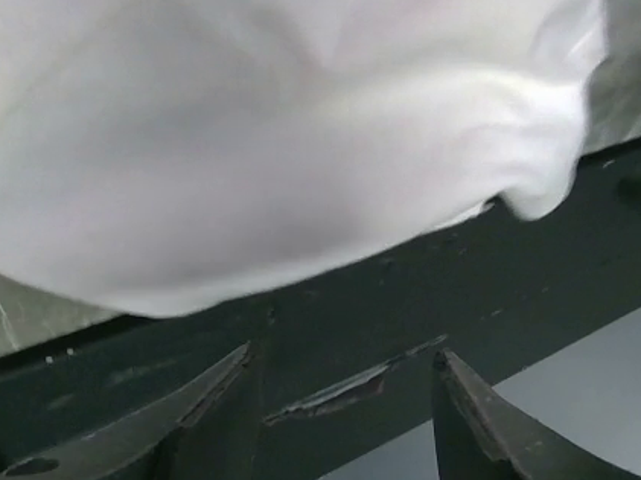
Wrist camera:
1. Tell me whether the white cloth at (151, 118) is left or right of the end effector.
Left.
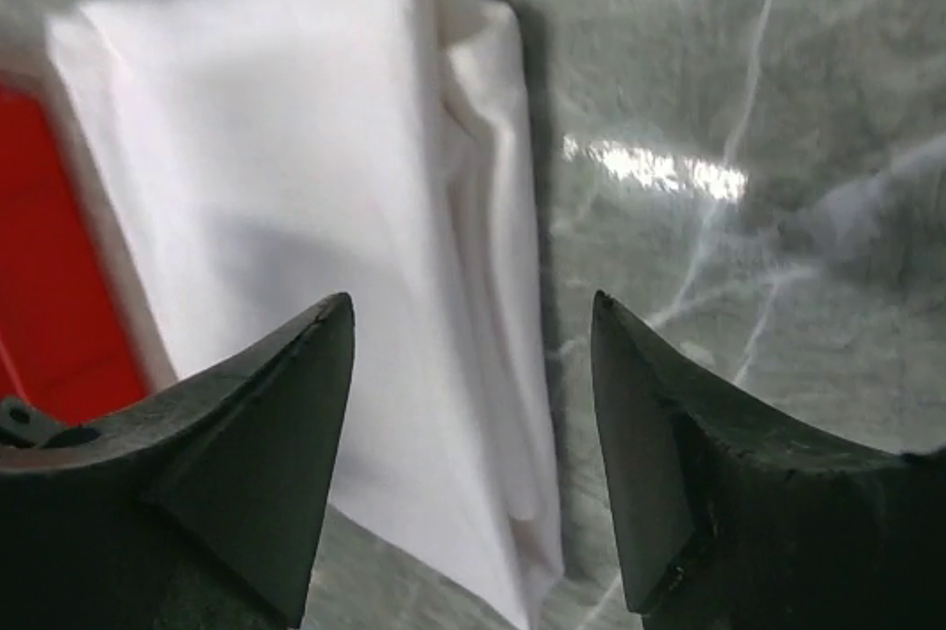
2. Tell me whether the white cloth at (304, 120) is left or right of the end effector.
Left.
